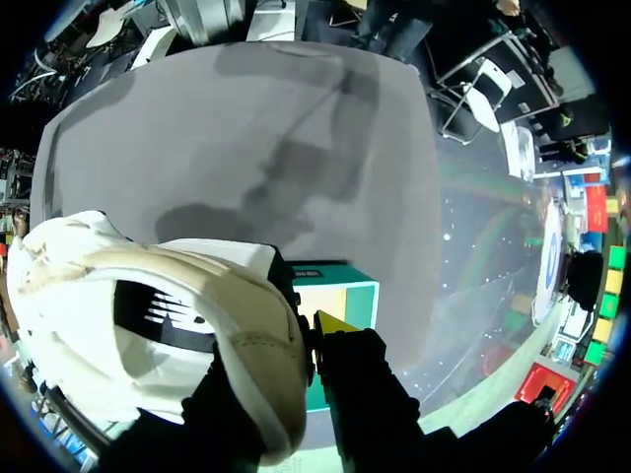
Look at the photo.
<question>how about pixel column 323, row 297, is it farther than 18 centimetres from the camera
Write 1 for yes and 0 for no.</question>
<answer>1</answer>
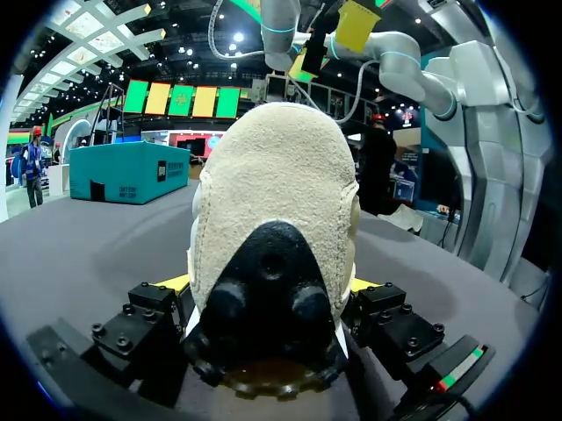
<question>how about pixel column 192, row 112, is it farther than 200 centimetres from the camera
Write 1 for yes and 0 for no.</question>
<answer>1</answer>
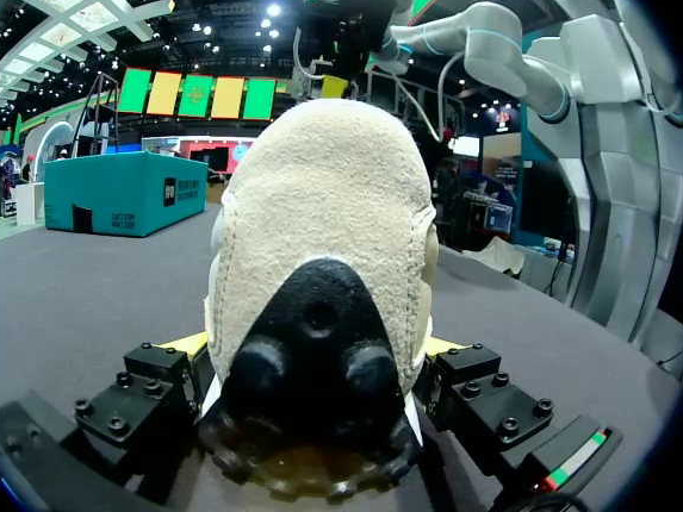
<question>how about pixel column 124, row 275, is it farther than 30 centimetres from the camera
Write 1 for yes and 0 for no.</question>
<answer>0</answer>
